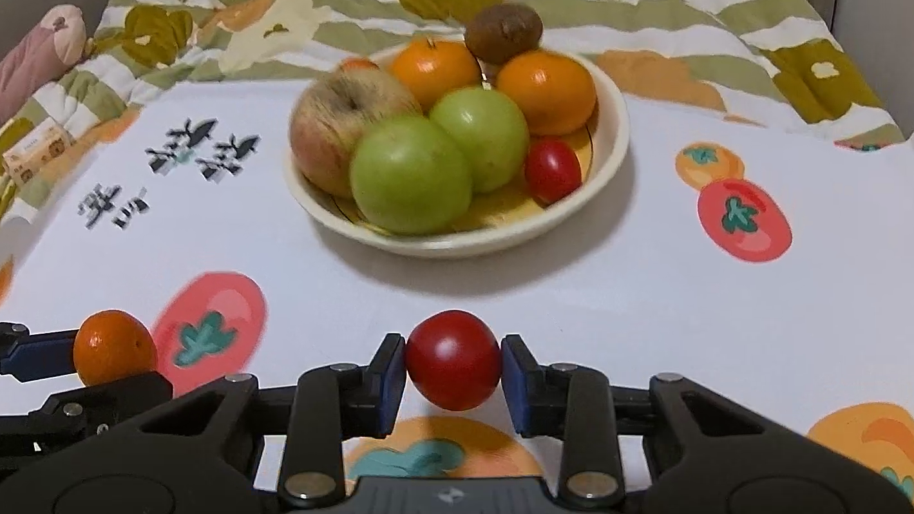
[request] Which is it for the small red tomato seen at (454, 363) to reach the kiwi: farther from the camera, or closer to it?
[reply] farther
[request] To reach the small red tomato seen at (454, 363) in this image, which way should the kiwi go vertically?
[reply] down
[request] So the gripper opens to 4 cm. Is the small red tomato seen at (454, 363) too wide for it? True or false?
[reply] False.
